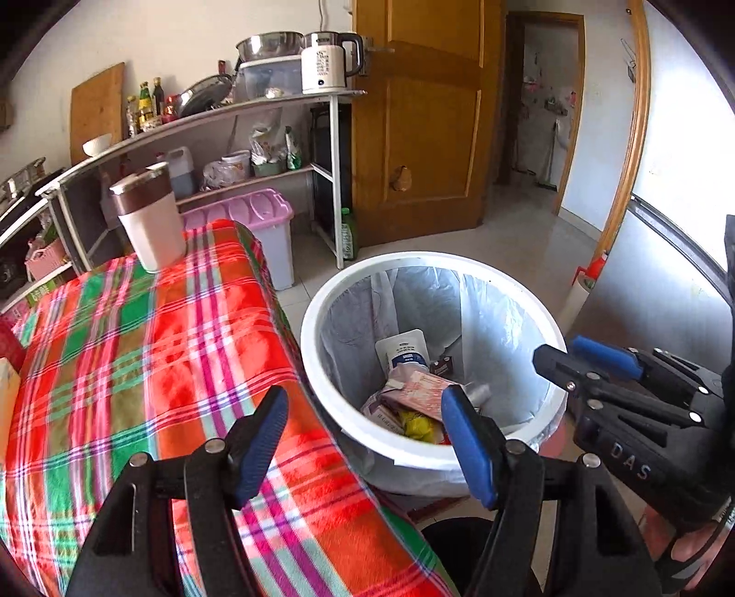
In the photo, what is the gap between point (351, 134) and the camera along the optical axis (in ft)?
3.220

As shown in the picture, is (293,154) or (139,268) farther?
(293,154)

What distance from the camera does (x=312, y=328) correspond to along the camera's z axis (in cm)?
23.2

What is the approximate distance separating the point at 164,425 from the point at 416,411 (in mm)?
211

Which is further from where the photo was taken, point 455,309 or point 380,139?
point 380,139

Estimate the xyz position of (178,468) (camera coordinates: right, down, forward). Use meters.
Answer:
(-0.056, 0.046, 0.063)

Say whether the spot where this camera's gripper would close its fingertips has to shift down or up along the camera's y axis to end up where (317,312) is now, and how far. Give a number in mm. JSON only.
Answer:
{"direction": "up", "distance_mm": 37}

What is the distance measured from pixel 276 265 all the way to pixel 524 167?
2907mm

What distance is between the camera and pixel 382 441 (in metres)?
0.161

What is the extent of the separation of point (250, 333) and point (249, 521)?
15.0cm

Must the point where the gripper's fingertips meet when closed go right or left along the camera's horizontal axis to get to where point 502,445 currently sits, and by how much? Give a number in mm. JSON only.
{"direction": "right", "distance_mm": 43}

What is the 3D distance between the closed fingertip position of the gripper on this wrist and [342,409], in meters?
0.056

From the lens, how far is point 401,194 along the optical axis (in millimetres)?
1203

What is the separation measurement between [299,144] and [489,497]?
4.525 feet

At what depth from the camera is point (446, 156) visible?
1.153m

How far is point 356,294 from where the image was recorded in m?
0.303

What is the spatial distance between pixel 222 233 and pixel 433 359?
35.8 centimetres

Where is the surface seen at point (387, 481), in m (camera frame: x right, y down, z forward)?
(0.017, 0.114, 0.170)

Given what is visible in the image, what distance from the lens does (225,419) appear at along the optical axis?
17.2cm

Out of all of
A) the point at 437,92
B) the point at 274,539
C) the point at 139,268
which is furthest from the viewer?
the point at 437,92

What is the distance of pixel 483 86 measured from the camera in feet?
3.045

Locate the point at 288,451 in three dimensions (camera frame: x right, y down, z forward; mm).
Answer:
(-47, 85, 158)

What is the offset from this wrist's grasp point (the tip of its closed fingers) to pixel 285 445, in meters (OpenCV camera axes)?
(-0.049, 0.047, 0.030)

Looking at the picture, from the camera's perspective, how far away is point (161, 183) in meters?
0.253

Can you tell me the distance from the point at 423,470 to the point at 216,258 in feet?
1.076

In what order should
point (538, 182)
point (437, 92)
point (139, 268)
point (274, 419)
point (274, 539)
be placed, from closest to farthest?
point (274, 419) < point (274, 539) < point (139, 268) < point (437, 92) < point (538, 182)

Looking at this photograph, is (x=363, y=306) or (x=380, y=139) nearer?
(x=363, y=306)
